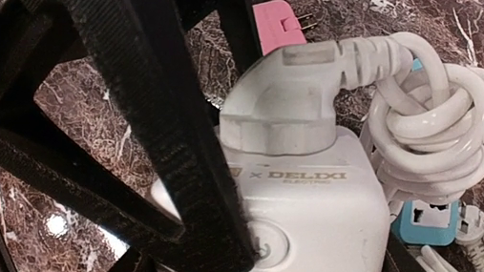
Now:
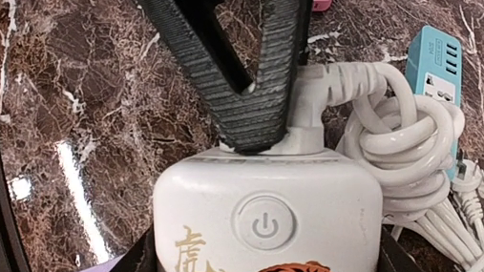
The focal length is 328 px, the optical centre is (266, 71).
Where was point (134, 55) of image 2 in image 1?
[110, 156]
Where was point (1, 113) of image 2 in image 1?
[6, 230]
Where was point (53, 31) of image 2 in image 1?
hidden
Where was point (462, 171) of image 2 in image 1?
[465, 223]
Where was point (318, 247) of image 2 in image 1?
moved
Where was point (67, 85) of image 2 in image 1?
[56, 197]
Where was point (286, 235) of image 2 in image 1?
moved
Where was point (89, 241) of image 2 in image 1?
out of view
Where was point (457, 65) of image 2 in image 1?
hidden
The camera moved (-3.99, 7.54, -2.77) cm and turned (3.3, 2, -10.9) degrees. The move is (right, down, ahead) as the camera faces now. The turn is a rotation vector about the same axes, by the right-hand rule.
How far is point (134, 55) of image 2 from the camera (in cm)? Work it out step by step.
In image 1: (110, 156)
Lens distortion: too large to triangulate
Estimated depth ≈ 27.7 cm
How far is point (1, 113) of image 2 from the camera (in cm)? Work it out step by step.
In image 1: (6, 230)
Lens distortion: too large to triangulate
Estimated depth ≈ 22.6 cm
